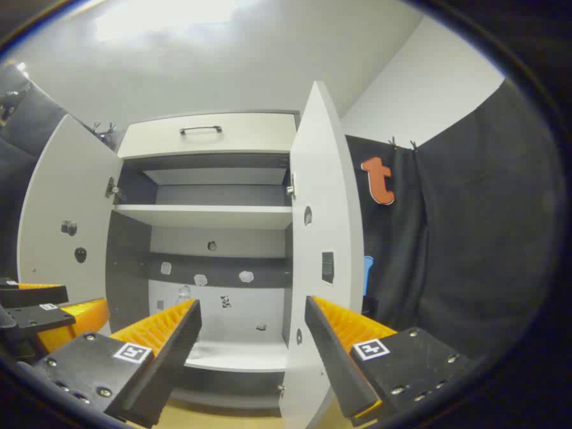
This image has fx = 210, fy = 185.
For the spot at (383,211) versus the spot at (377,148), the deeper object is the spot at (377,148).
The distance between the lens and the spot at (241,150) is 45 cm.
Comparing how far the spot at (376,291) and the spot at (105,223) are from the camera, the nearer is the spot at (105,223).
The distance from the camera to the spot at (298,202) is 41 cm.
